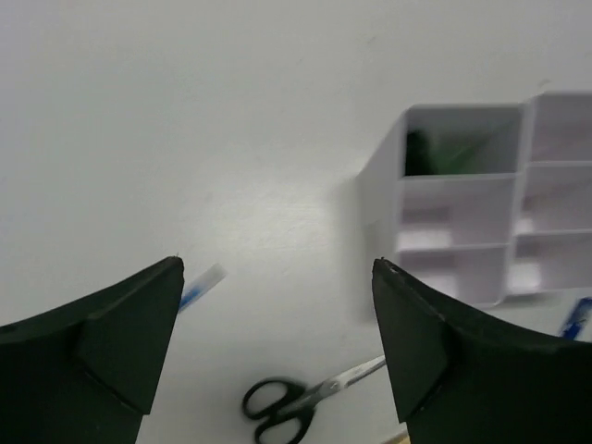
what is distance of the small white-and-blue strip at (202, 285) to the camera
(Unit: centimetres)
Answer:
35.3
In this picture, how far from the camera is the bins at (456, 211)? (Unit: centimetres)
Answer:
36.1
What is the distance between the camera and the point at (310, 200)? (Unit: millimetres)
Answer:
375
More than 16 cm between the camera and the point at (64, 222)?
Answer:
Yep.
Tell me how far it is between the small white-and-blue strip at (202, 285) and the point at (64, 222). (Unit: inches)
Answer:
5.9
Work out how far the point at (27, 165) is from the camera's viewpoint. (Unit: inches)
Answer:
14.3
